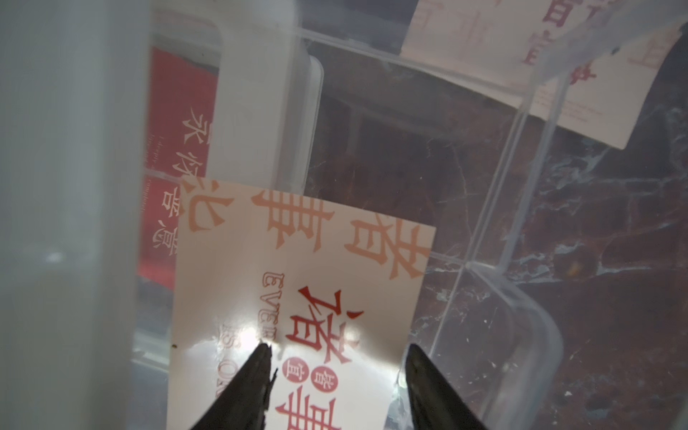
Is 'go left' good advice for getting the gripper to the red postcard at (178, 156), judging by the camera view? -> Yes
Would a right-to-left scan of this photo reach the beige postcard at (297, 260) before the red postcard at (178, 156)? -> Yes
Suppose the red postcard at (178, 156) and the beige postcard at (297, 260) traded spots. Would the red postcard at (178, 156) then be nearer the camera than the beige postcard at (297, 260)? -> Yes
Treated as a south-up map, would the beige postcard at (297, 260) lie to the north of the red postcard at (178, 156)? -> Yes
